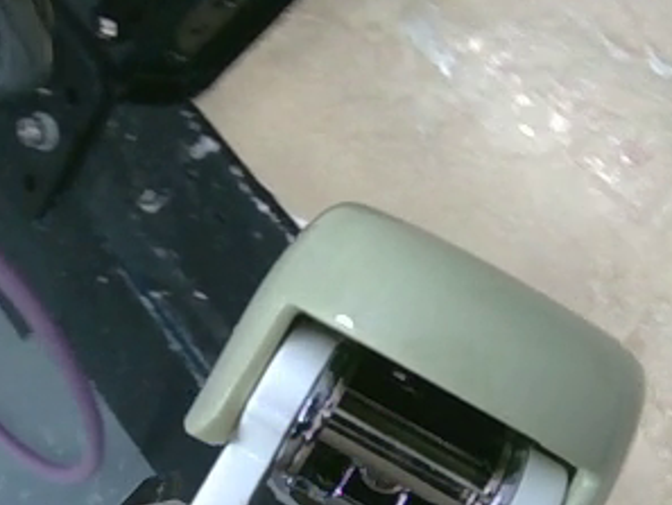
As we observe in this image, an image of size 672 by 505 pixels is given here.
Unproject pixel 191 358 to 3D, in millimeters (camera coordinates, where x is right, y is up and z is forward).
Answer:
(-49, -36, 330)

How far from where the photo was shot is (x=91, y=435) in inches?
14.33

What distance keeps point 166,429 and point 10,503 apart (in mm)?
114

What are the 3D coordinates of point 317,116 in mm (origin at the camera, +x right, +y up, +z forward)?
(-6, 38, 292)

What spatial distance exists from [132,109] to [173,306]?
66 mm

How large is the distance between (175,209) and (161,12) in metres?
0.068

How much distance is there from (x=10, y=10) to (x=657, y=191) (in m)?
0.186

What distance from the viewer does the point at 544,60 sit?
0.818 feet

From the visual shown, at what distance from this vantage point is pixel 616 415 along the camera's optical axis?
0.071 metres

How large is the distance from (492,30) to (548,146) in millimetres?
32

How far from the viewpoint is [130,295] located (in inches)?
13.45

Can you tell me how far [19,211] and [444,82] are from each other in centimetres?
18.1

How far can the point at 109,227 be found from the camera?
1.136ft

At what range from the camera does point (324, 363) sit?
71mm

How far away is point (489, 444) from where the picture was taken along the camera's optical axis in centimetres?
7.6

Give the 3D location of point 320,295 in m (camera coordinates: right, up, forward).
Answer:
(-0.001, -0.003, 0.069)

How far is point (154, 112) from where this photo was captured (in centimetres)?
32.6

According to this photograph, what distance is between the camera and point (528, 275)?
0.260 m
